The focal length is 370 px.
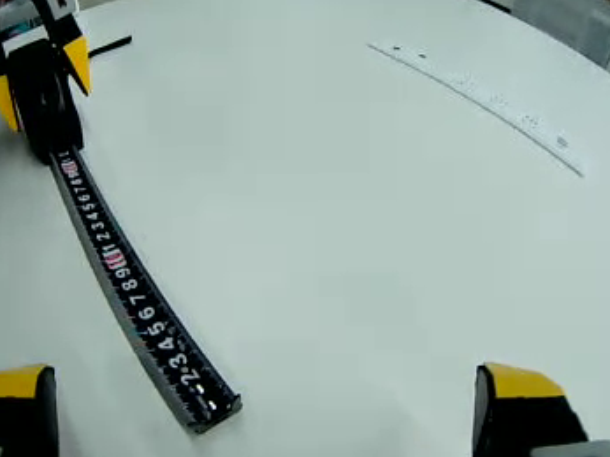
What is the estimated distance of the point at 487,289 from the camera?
0.206 m

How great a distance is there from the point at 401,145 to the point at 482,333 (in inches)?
6.36

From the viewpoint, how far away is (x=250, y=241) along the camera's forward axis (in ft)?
0.695

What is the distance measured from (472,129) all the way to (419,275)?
185 mm

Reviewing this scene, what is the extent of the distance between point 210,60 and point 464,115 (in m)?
0.270

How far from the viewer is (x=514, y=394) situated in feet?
0.278

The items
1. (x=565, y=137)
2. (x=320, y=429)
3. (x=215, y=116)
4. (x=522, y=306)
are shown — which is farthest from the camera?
(x=565, y=137)

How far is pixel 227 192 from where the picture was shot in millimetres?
235

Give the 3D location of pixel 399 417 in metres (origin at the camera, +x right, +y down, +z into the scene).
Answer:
(0.046, 0.089, 0.156)

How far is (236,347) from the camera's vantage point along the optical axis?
171mm

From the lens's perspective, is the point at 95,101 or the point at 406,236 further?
the point at 95,101

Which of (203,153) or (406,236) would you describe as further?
(203,153)

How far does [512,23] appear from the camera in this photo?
655mm

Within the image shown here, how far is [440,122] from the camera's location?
318 mm

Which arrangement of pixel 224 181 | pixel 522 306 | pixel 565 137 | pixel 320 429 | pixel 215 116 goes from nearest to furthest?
pixel 320 429 < pixel 522 306 < pixel 224 181 < pixel 215 116 < pixel 565 137

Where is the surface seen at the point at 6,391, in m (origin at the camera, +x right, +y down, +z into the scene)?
(-0.082, 0.049, 0.073)

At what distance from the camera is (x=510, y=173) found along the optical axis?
0.282 m

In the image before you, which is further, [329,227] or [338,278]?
[329,227]

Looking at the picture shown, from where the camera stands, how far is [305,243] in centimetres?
21.5

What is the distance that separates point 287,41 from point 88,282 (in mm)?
355

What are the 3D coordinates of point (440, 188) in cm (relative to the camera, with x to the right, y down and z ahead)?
(9.9, -2.7, 25.8)

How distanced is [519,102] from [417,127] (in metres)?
0.182

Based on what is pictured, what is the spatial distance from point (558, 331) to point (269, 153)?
0.233 meters
